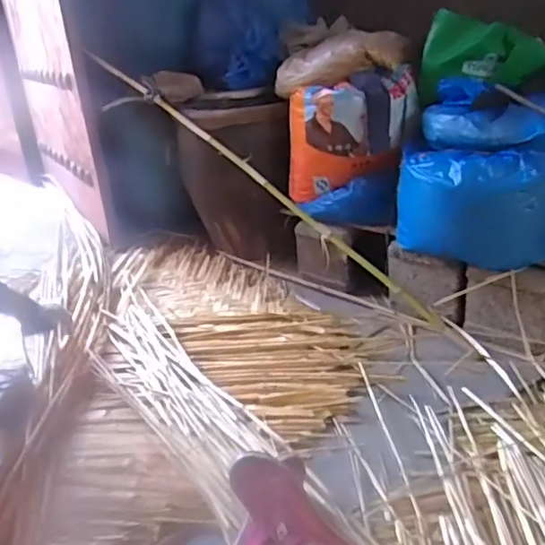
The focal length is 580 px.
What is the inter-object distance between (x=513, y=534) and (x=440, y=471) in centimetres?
14.5

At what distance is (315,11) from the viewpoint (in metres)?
1.64

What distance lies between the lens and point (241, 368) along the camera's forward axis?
1.27 m

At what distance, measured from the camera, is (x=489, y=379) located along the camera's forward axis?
3.713 ft

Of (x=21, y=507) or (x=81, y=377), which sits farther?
(x=81, y=377)

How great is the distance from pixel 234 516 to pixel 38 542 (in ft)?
1.02

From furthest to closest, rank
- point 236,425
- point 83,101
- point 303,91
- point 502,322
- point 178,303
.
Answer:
point 83,101
point 178,303
point 303,91
point 502,322
point 236,425

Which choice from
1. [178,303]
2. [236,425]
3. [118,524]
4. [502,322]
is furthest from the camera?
[178,303]

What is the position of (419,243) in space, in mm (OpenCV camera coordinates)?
(331, -66, 1309)

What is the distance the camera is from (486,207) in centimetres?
116.4

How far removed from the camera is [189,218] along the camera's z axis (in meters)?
1.92

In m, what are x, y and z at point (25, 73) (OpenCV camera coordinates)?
(-1.067, -0.862, 2.505)

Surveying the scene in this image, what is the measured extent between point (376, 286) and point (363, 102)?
47.4 cm

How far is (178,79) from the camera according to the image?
68.15 inches

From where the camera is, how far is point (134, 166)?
1.92m

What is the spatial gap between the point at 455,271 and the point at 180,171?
3.125 feet

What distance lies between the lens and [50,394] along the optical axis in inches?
47.46

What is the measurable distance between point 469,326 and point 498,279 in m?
0.15

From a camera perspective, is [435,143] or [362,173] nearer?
[435,143]

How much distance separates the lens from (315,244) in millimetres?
1611

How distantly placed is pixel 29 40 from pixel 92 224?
33.97 inches

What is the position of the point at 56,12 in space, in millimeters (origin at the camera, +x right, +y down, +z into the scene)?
(-665, -801, 1788)

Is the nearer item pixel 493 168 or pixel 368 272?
pixel 493 168
